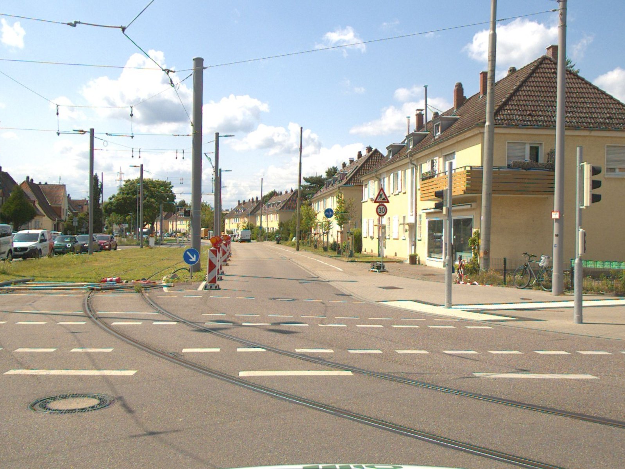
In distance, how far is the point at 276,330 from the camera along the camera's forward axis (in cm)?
1068

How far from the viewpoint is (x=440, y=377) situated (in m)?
7.09

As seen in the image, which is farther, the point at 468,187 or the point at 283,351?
the point at 468,187

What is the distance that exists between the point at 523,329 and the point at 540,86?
69.3ft

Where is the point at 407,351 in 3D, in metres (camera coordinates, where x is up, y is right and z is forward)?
(-1.59, 1.36, 9.05)

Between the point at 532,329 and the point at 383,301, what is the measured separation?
560 centimetres

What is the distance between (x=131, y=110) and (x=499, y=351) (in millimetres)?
20928

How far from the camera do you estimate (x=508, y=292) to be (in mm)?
19250

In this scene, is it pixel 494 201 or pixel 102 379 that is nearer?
pixel 102 379

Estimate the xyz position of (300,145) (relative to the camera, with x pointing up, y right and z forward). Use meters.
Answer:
(8.68, -1.17, 64.53)

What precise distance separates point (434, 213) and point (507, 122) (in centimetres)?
784

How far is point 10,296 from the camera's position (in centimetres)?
1630

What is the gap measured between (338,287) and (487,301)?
21.8ft

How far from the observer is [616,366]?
8.09 metres

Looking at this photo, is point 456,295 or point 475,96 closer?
point 456,295

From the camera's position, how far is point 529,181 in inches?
1071

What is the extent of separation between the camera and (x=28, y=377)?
6.69 metres

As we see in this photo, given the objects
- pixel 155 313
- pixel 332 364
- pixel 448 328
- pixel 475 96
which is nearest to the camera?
pixel 332 364

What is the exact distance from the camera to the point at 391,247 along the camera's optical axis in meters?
44.7

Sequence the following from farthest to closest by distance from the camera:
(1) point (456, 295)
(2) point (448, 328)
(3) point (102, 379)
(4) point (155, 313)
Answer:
(1) point (456, 295) > (4) point (155, 313) > (2) point (448, 328) > (3) point (102, 379)

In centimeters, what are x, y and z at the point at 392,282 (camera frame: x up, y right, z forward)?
(-173, 306, 2403)

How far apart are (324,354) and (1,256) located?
2766 cm

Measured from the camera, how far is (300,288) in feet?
68.9
